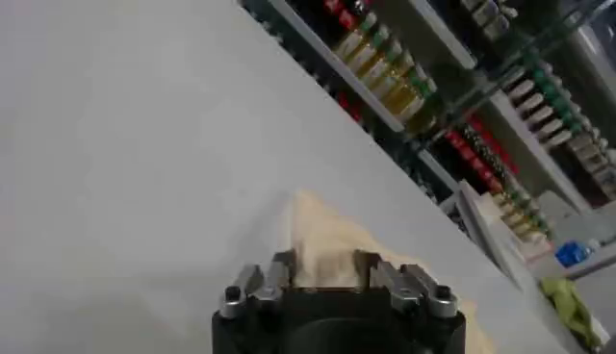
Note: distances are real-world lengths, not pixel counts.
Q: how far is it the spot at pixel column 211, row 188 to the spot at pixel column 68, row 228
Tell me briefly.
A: 89 millimetres or so.
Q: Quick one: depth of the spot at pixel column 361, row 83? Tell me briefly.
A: About 1265 millimetres.
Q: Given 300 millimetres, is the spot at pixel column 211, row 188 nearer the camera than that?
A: yes
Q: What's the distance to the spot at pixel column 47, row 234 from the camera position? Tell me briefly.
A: The depth is 131 millimetres.
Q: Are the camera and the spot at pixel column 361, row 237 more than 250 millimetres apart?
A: yes
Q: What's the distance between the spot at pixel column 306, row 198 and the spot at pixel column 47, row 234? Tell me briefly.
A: Straight line: 193 millimetres.
